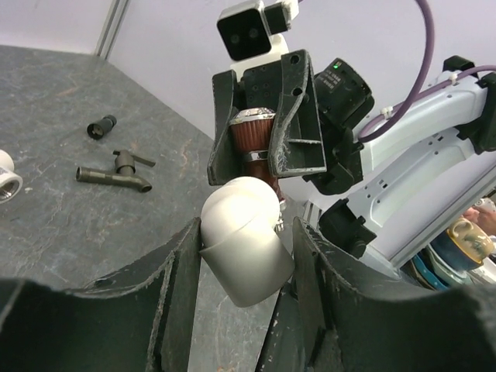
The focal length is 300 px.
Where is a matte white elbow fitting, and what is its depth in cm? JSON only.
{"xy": [243, 252], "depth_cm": 12.8}
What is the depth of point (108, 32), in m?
0.830
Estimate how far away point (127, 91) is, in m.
0.750
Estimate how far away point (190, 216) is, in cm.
50.7
